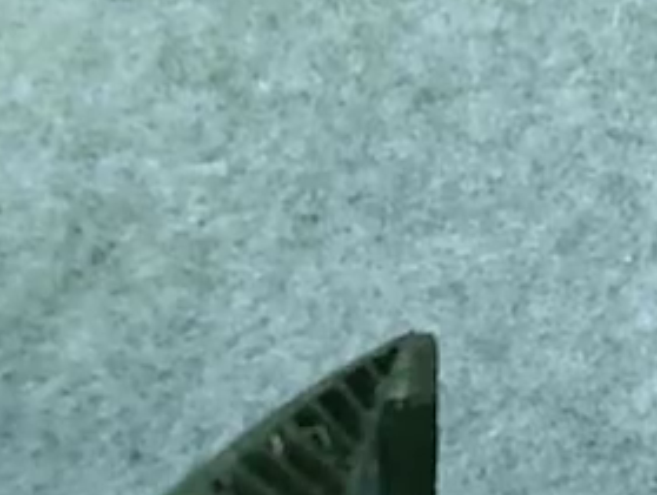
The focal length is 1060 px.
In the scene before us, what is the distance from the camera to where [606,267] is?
0.15 metres

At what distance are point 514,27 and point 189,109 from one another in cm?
4.8

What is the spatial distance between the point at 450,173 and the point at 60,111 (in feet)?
0.17

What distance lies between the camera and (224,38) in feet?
0.50

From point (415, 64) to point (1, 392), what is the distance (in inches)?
2.73

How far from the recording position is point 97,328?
0.15m

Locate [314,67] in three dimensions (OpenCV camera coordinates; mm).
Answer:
(-2, -26, 152)

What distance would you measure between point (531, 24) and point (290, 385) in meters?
0.06

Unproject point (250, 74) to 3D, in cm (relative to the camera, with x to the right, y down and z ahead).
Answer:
(-1.1, -2.4, 15.2)

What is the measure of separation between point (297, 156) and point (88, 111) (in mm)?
28

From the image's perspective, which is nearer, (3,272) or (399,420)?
(399,420)

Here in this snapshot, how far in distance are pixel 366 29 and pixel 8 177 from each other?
5.2 centimetres

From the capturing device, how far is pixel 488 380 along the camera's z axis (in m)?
0.14

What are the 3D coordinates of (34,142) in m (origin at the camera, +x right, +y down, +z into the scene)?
(-0.039, -0.014, 0.151)

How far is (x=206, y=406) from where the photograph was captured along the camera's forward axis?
14.5 centimetres

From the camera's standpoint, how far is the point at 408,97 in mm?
151

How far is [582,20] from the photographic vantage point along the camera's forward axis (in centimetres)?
15.4

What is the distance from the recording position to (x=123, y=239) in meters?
0.15

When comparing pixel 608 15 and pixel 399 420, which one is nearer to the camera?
pixel 399 420

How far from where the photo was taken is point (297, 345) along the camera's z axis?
0.478 feet

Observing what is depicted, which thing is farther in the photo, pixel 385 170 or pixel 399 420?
pixel 385 170
